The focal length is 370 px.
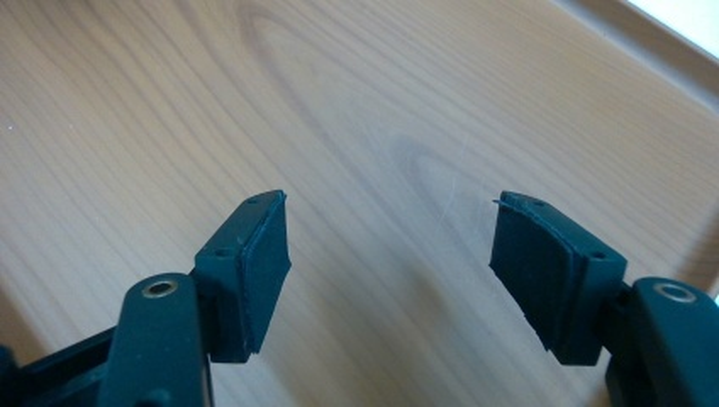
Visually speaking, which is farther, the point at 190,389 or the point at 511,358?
the point at 511,358

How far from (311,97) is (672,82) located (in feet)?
0.520

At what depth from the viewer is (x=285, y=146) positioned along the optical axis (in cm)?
14.4

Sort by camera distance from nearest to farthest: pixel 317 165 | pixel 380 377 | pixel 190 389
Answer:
1. pixel 190 389
2. pixel 380 377
3. pixel 317 165

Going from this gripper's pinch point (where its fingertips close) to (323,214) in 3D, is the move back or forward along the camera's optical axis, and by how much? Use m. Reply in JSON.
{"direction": "forward", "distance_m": 0.024}

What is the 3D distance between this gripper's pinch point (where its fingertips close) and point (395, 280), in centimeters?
2.6

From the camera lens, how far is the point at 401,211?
0.452 ft

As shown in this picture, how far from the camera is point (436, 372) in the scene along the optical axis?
0.121 m

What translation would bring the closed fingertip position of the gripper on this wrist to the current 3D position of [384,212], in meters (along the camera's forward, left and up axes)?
(0.025, -0.001, 0.005)

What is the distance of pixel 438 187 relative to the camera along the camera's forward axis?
141mm

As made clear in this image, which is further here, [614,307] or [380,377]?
[380,377]

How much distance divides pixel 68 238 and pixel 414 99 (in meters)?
0.140

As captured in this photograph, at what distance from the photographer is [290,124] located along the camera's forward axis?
14.7cm

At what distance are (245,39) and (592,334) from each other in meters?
0.163

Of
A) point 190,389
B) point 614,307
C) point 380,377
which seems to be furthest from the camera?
point 380,377

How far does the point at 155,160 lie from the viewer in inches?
5.52

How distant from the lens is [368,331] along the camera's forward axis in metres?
0.124

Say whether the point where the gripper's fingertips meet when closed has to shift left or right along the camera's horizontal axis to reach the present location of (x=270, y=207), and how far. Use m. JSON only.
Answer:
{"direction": "left", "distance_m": 0.031}

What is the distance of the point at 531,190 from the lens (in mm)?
142

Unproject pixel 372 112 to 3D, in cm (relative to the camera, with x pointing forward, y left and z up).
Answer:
(15.0, -0.6, 3.7)

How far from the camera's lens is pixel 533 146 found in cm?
14.8

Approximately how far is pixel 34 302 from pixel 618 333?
0.166m

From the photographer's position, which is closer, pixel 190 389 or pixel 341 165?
pixel 190 389

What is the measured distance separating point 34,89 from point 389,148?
0.475 feet

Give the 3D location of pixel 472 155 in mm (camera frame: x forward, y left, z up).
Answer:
(146, -45, 20)

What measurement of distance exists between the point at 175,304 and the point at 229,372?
0.066m

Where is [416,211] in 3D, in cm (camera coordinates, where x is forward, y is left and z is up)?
(13.8, -2.2, -0.2)
